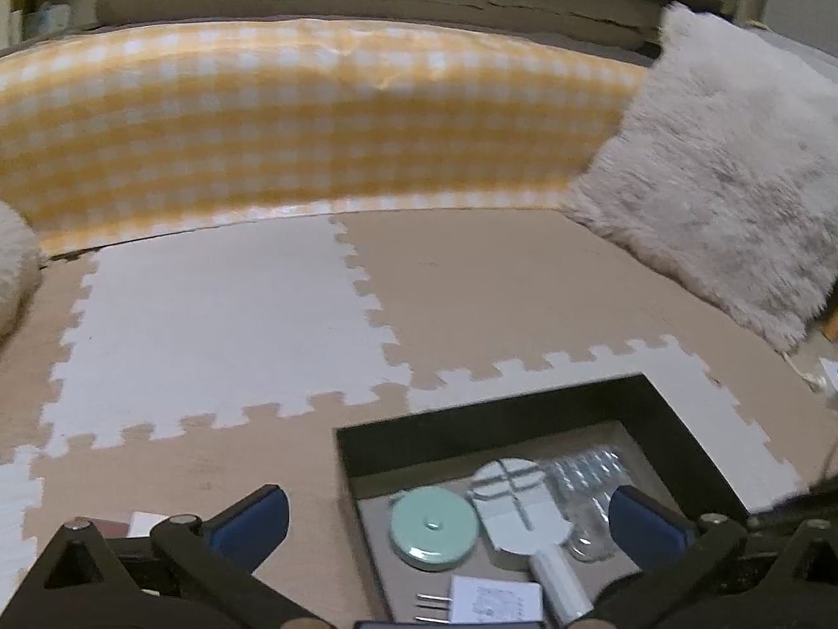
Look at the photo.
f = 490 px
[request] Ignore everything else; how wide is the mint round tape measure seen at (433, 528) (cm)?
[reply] 4.9 cm
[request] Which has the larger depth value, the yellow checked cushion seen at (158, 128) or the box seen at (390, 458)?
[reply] The yellow checked cushion
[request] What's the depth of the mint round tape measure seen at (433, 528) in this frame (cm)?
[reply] 25.9 cm
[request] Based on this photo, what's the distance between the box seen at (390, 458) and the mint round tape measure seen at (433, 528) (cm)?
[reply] 4.6 cm
